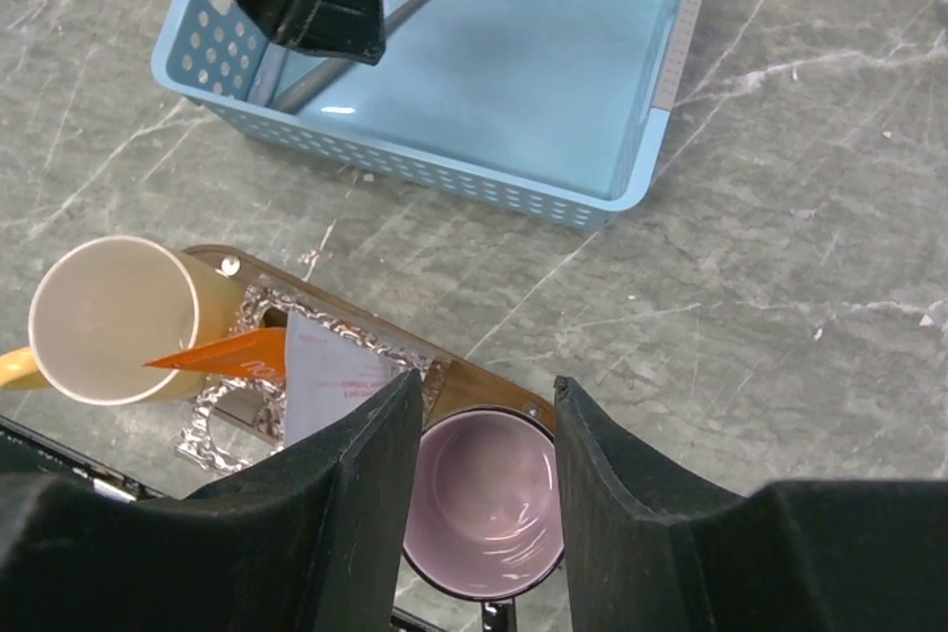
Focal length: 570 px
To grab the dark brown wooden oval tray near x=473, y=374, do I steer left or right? Left.
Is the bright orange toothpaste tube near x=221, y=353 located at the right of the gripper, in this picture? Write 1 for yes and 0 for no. 0
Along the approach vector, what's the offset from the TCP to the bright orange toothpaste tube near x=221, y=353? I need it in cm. Approx. 4.8 centimetres.
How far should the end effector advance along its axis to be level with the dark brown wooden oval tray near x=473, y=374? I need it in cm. Approx. 12.1 centimetres.
